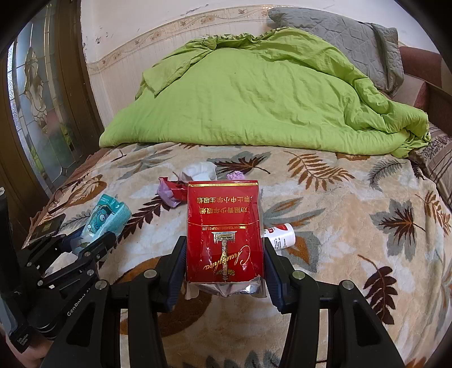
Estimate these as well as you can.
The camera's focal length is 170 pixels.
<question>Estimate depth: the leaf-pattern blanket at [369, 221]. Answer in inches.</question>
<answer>The depth is 7.8 in.</answer>
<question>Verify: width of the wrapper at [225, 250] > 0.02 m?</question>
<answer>yep</answer>
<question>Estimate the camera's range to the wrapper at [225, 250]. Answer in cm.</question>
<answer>10.7 cm, roughly.</answer>
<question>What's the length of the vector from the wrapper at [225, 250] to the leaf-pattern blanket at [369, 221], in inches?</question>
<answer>~9.8 in</answer>
